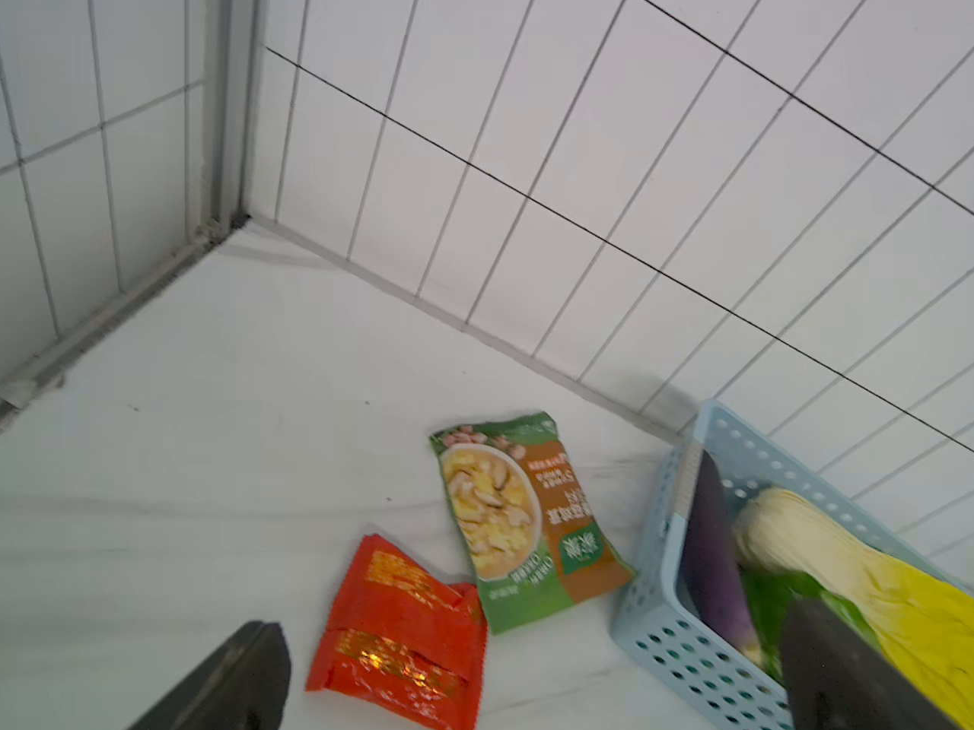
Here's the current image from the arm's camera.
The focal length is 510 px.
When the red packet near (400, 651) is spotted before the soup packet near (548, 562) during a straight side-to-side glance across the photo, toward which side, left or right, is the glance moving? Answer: right
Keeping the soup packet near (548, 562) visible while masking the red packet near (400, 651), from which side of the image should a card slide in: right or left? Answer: left
